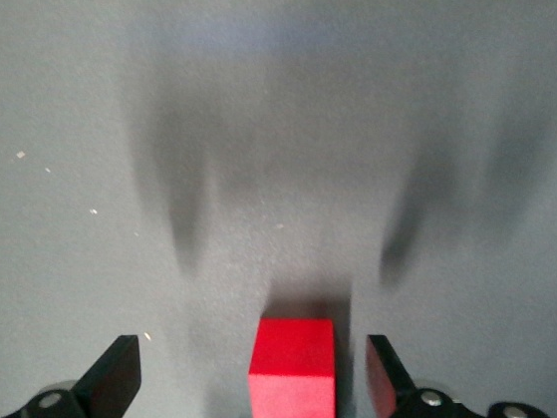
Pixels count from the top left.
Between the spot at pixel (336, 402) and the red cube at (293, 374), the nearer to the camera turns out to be the red cube at (293, 374).
